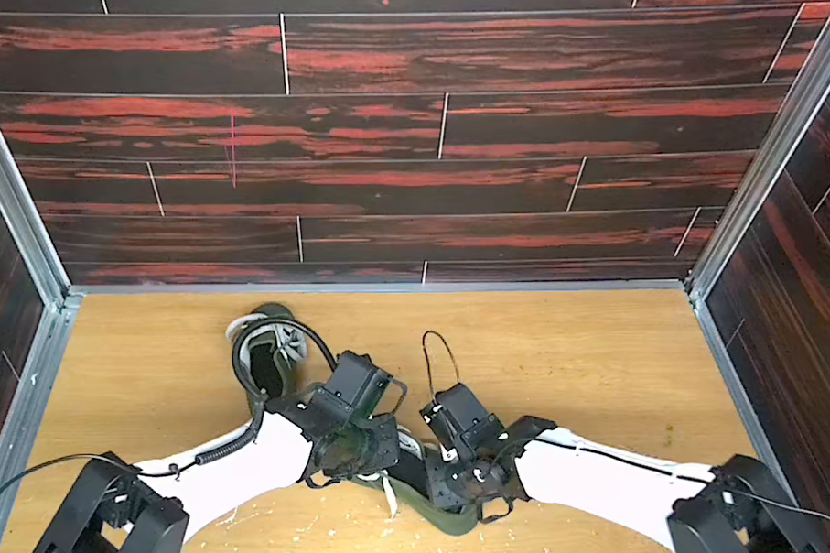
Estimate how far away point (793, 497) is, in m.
1.01
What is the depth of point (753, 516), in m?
0.53
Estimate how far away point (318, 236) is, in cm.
116.7
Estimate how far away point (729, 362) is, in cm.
117.9
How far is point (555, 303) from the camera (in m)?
1.21
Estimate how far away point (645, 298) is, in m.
1.21
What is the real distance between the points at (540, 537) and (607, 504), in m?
0.38
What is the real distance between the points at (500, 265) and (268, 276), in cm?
42.3
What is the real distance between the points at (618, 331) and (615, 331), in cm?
0.5
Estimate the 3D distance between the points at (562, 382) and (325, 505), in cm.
43.8
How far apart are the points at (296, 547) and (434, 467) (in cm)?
23.0
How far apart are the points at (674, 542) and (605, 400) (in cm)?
60.8
